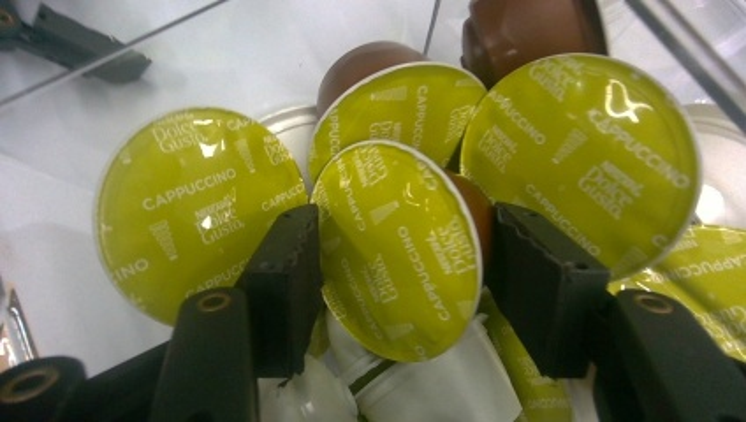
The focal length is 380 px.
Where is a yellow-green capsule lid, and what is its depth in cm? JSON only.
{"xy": [201, 185], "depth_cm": 8.6}
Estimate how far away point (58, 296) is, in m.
0.157
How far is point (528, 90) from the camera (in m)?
0.086
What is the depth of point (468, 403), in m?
0.101
